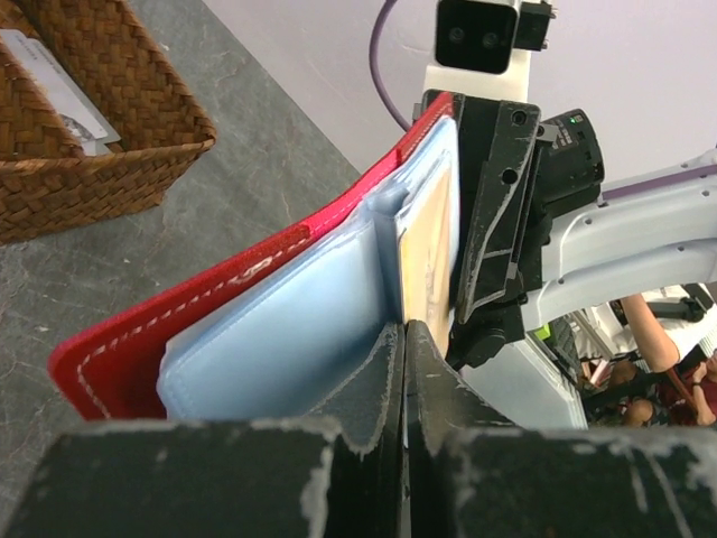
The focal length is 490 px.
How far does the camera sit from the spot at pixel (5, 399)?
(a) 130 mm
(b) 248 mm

(b) 248 mm

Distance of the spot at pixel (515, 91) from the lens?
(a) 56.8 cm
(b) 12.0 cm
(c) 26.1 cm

(c) 26.1 cm

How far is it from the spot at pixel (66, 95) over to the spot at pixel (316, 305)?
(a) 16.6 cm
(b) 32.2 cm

(b) 32.2 cm

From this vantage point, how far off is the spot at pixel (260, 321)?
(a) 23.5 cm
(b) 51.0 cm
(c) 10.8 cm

(c) 10.8 cm

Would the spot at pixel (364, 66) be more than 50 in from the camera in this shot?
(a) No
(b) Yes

(a) No

